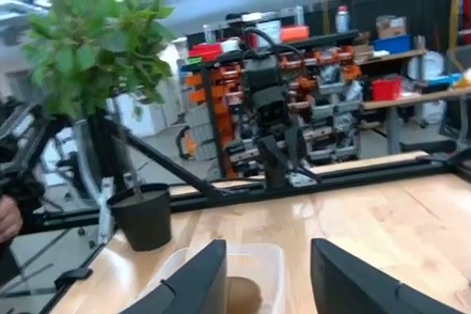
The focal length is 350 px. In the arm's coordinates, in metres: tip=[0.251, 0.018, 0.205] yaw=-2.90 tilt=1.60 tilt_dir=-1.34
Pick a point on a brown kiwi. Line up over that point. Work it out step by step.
Brown kiwi: at (244, 292)
Where the gripper would land: below the picture
Gap right in the picture ≈ -0.035 m
Gap up in the picture ≈ 0.241 m
Picture right, in the arm's axes = (cos(yaw), sin(yaw)) = (cos(-2.90), sin(-2.90)) = (-0.971, -0.239)
Picture up, in the arm's axes = (-sin(yaw), cos(yaw)) = (0.239, -0.971)
Move = gap right * picture right + gap up * picture up = -0.035 * (-0.971, -0.239) + 0.241 * (0.239, -0.971) = (0.092, -0.226) m
Target = tip + move = (0.251, 0.018) + (0.092, -0.226) = (0.343, -0.208) m
Distance to move = sqrt(0.092^2 + (-0.226)^2) = 0.244 m
Already lined up (within 0.02 m)? 0.244 >= 0.02, so no
